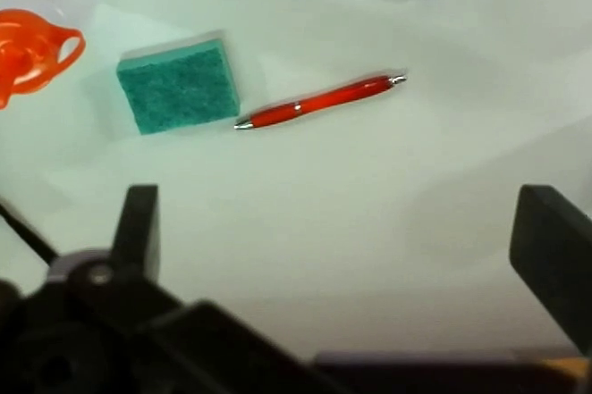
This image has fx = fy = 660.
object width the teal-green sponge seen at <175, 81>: 8.1 centimeters.
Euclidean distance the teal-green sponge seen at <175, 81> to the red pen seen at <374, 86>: 15.1 centimeters.
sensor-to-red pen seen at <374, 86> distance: 50.1 centimeters.
